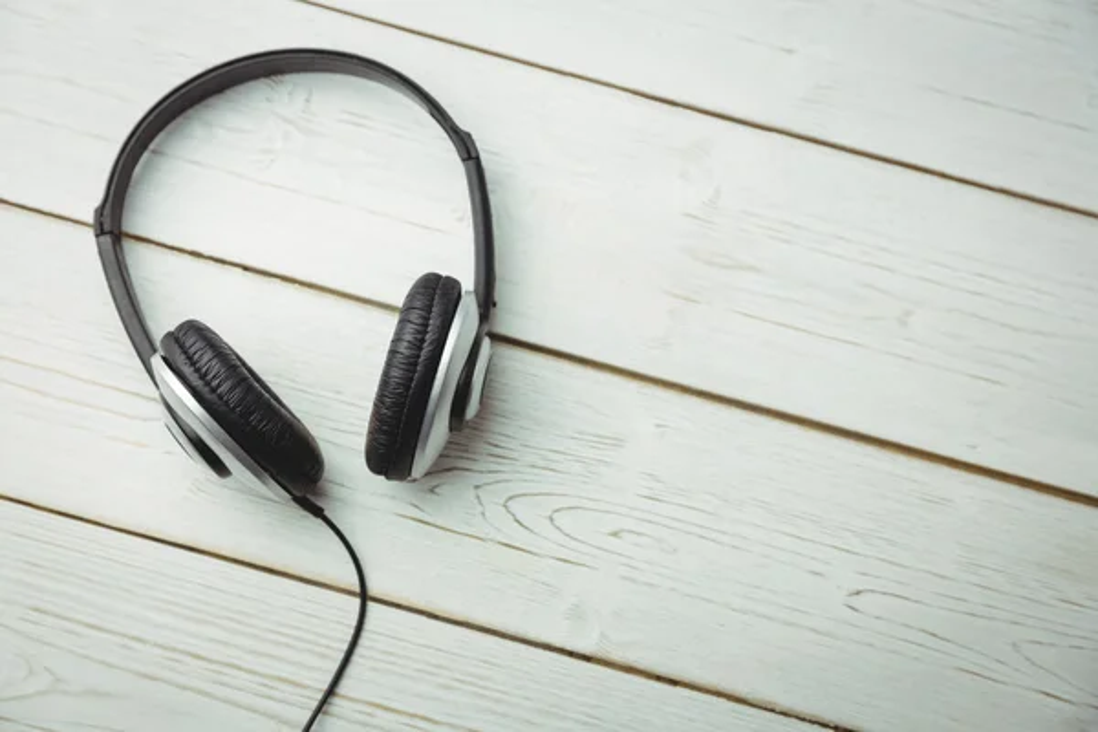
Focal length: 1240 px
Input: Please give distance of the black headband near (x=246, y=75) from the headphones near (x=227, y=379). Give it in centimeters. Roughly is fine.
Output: 15 cm
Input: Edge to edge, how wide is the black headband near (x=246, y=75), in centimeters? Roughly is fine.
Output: 15 cm
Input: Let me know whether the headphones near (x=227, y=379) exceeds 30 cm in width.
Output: No
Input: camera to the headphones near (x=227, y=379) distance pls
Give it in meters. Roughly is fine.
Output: 0.46 m
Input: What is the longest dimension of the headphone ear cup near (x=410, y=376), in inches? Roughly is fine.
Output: 3 in
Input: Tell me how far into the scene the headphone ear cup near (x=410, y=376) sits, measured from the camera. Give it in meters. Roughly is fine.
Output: 0.46 m
